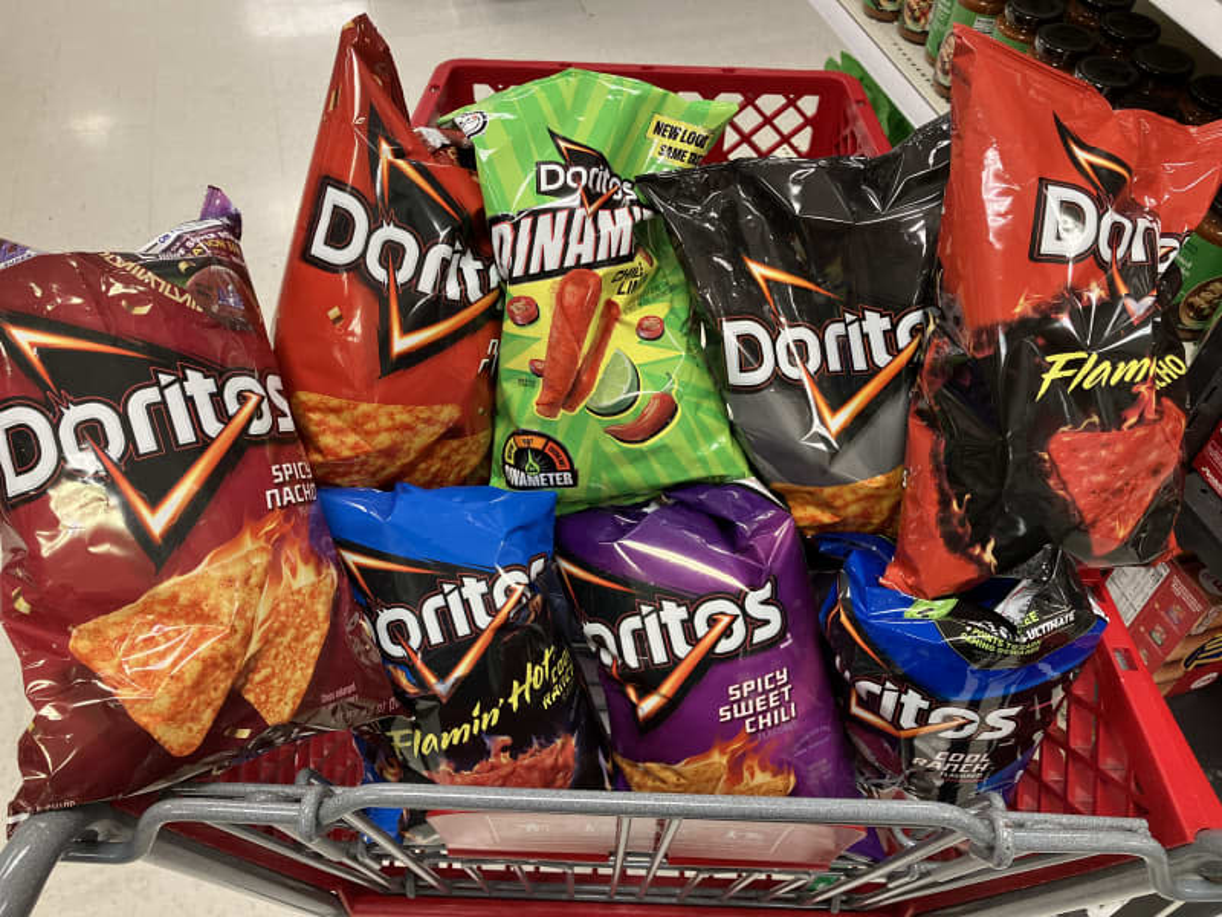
In camera coordinates, the purple doritos spicy sweet chili bag at pixel (706, 644) has a depth of 79.7 cm.
Relative to the camera, the red shopping cart basket at pixel (756, 97) sits at a depth of 110.7 cm.
